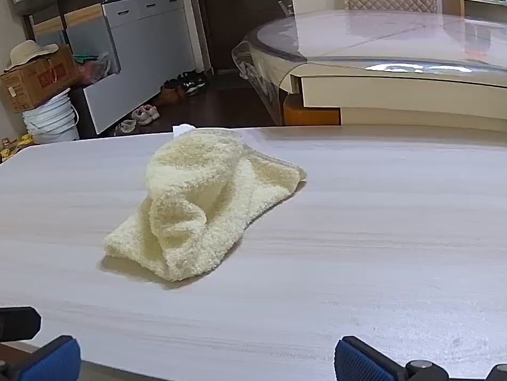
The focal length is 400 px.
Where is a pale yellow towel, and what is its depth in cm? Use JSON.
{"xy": [209, 183], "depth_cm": 28.8}
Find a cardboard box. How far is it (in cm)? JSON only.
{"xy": [31, 84], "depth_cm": 183.7}
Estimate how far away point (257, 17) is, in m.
2.97
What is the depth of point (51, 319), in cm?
27.3
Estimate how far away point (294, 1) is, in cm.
159.6
